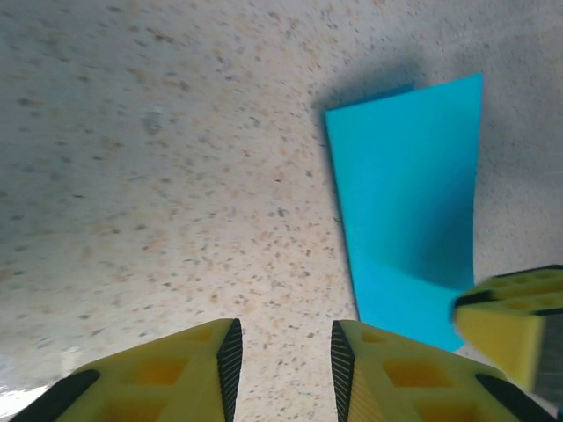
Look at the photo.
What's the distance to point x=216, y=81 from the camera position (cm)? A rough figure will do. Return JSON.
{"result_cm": 15}
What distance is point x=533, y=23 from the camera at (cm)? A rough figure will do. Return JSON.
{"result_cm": 33}
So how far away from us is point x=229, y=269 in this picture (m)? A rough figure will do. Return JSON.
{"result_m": 0.16}
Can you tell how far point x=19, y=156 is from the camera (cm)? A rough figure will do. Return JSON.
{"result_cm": 11}
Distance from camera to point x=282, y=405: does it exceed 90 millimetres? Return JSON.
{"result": true}
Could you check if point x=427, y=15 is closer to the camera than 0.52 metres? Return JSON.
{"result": true}
